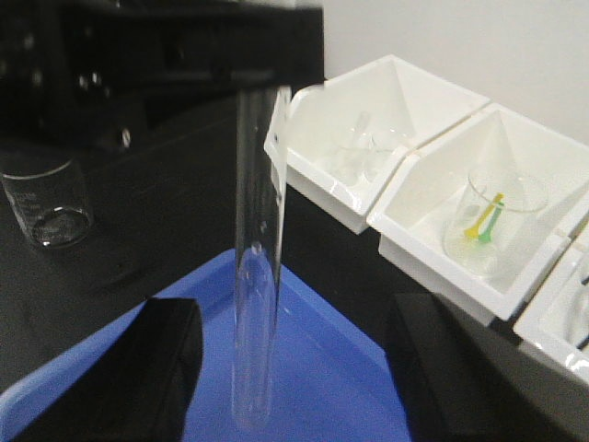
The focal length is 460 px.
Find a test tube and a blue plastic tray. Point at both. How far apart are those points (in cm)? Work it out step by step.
Test tube: at (260, 106), depth ~ 13.0 cm
Blue plastic tray: at (334, 390), depth ~ 38.6 cm
Difference across the image ~ 18.6 cm
Depth difference = 38.6 - 13.0 = 25.6 cm
Distance = sqrt(difference across the image**2 + depth difference**2) = sqrt(18.6**2 + 25.6**2) = 31.6 cm
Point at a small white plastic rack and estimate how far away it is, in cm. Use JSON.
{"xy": [354, 126], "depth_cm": 61.2}
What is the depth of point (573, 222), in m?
0.41
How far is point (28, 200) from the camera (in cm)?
42.0
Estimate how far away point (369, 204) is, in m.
0.47
